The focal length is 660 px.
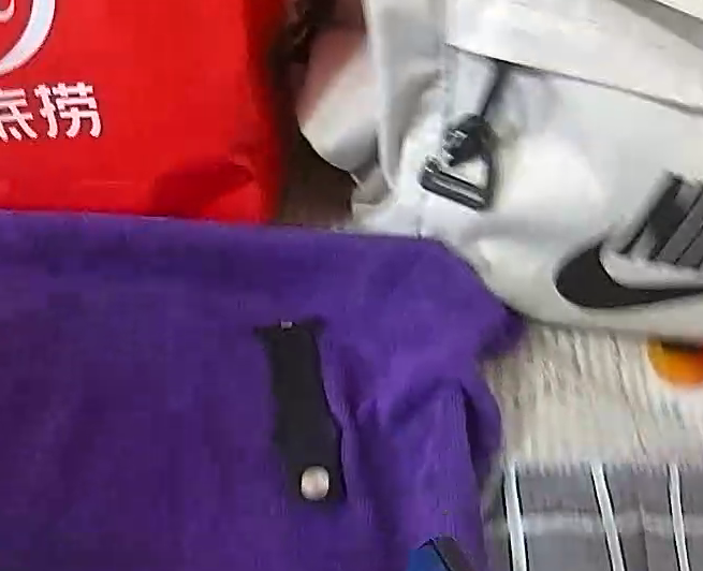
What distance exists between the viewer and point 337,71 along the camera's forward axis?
11.55 inches

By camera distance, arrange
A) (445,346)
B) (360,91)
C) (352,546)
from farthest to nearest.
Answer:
(360,91) → (445,346) → (352,546)

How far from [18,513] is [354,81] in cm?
23.0

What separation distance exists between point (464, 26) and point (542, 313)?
0.13 m

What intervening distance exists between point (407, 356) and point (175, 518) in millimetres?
109

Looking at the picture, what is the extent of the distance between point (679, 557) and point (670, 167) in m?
0.15

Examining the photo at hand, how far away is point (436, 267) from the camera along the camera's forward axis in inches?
11.03

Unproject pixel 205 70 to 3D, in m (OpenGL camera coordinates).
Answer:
(-0.055, 0.087, -0.251)

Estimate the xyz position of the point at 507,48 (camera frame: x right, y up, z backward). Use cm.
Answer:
(6.4, 9.2, -24.3)

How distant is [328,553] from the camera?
22.0cm

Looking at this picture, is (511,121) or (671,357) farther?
(671,357)

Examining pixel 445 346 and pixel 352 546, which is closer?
pixel 352 546

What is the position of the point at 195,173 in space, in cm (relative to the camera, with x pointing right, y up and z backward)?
(-6.7, 5.1, -28.6)

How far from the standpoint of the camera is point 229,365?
0.912 ft

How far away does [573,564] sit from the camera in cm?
22.7

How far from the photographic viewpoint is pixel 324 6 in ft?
1.01

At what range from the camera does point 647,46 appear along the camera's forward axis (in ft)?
0.77

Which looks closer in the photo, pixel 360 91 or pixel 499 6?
pixel 499 6

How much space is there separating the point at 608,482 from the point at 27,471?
23.8 centimetres

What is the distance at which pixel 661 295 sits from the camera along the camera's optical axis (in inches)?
11.04

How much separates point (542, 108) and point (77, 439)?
230mm

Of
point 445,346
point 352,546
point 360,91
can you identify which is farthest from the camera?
point 360,91

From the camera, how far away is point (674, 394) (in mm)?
292
